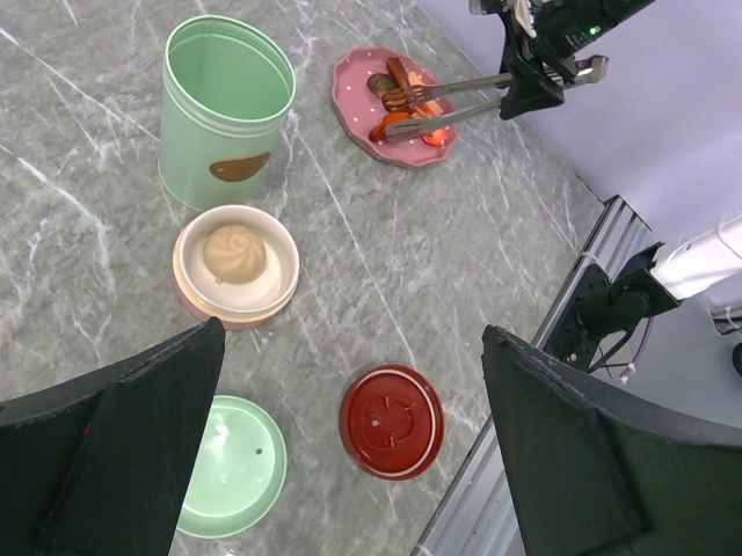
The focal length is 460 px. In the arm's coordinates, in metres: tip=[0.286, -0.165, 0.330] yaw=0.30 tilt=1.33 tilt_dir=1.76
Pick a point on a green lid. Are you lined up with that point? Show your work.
Green lid: pixel (238, 475)
Going straight down, the gripper lands at: (227, 425)
Error right in the image ≈ 0.016 m
Error up in the image ≈ -0.040 m
Image right, in the arm's axes = (cos(yaw), sin(yaw)) = (cos(0.30), sin(0.30)) = (0.955, 0.296)
Image up, in the arm's axes = (-sin(yaw), cos(yaw)) = (-0.296, 0.955)
Move = error right * image right + error up * image up = 0.016 * (0.955, 0.296) + (-0.040) * (-0.296, 0.955) = (0.027, -0.033) m
Target = tip + move = (0.286, -0.165) + (0.027, -0.033) = (0.313, -0.198) m
Distance to move = sqrt(0.027^2 + (-0.033)^2) = 0.043 m
Lined up (within 0.02 m)? 0.043 >= 0.02, so no
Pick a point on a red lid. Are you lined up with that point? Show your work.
Red lid: pixel (392, 425)
Going straight down, the gripper lands at: (227, 425)
Error right in the image ≈ 0.171 m
Error up in the image ≈ 0.013 m
Image right, in the arm's axes = (cos(yaw), sin(yaw)) = (cos(0.30), sin(0.30)) = (0.955, 0.296)
Image up, in the arm's axes = (-sin(yaw), cos(yaw)) = (-0.296, 0.955)
Move = error right * image right + error up * image up = 0.171 * (0.955, 0.296) + 0.013 * (-0.296, 0.955) = (0.159, 0.063) m
Target = tip + move = (0.286, -0.165) + (0.159, 0.063) = (0.445, -0.102) m
Distance to move = sqrt(0.159^2 + 0.063^2) = 0.171 m
Lined up (within 0.02 m)? 0.171 >= 0.02, so no
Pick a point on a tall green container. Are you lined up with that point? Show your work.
Tall green container: pixel (230, 83)
Going straight down, the gripper lands at: (227, 425)
Error right in the image ≈ -0.051 m
Error up in the image ≈ 0.306 m
Image right, in the arm's axes = (cos(yaw), sin(yaw)) = (cos(0.30), sin(0.30)) = (0.955, 0.296)
Image up, in the arm's axes = (-sin(yaw), cos(yaw)) = (-0.296, 0.955)
Move = error right * image right + error up * image up = -0.051 * (0.955, 0.296) + 0.306 * (-0.296, 0.955) = (-0.139, 0.277) m
Target = tip + move = (0.286, -0.165) + (-0.139, 0.277) = (0.147, 0.112) m
Distance to move = sqrt((-0.139)^2 + 0.277^2) = 0.310 m
Lined up (within 0.02 m)? 0.310 >= 0.02, so no
